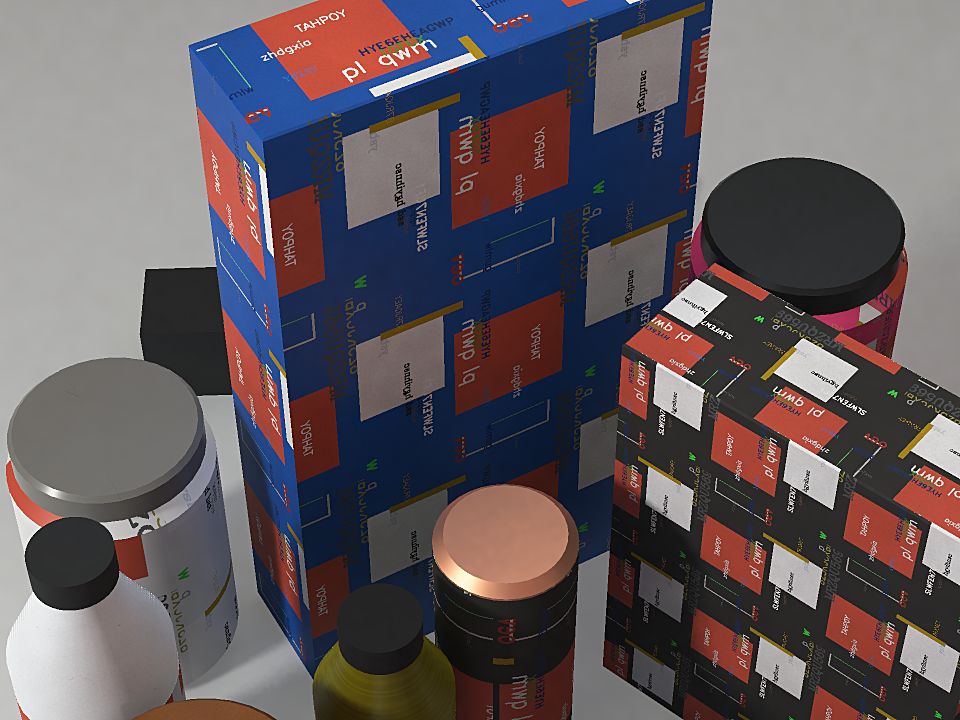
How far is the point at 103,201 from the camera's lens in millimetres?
1113

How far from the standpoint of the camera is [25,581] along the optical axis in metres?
0.948

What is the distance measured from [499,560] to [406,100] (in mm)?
172

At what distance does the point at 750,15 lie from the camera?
1.215 metres

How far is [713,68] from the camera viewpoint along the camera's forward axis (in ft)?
3.882

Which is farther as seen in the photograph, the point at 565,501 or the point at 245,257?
the point at 565,501

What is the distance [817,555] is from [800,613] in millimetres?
36

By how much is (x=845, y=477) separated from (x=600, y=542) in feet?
0.750

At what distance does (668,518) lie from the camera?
2.688 ft

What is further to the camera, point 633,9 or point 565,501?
point 565,501

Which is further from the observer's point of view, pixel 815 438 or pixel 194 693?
pixel 194 693

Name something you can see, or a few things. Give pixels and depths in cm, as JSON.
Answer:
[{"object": "box", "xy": [437, 265], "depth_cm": 77.7}, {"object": "cube", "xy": [186, 327], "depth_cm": 99.3}]

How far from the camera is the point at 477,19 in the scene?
2.415ft

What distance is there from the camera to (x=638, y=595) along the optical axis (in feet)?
2.837

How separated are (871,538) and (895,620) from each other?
3.6 cm

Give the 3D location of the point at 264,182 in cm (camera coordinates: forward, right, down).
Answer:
(71.0, -6.9, -5.7)

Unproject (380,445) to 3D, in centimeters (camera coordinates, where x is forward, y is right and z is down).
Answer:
(82.7, -3.7, 3.2)

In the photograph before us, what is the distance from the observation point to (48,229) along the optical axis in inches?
43.27
